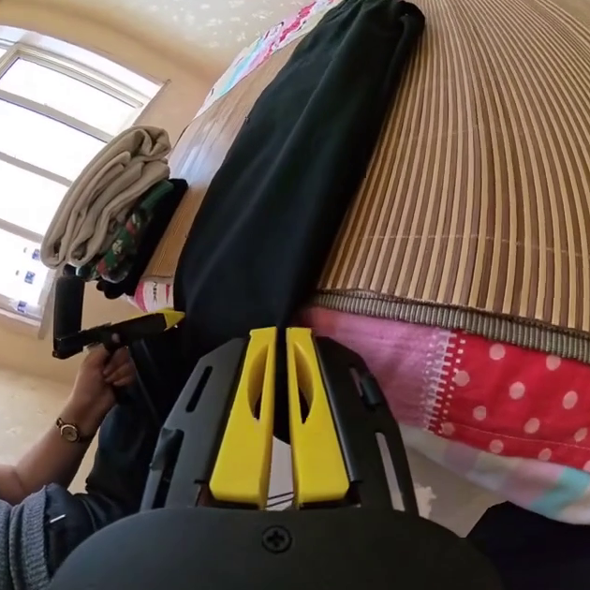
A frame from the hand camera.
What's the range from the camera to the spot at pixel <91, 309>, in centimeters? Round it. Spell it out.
One hundred sixty-seven centimetres.
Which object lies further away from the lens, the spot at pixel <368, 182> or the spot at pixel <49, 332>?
The spot at pixel <49, 332>.
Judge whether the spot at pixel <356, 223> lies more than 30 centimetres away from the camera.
Nope.
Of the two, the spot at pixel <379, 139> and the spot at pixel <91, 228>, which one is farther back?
The spot at pixel <91, 228>.
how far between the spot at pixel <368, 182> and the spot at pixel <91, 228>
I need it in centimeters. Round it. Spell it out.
Sixty-nine centimetres.
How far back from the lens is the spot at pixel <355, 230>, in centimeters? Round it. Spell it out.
Twenty-three centimetres.
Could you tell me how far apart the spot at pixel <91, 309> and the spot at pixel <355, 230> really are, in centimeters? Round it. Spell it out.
Two hundred seventeen centimetres.
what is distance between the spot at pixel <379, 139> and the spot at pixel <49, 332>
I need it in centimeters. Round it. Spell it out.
Two hundred twenty-nine centimetres.
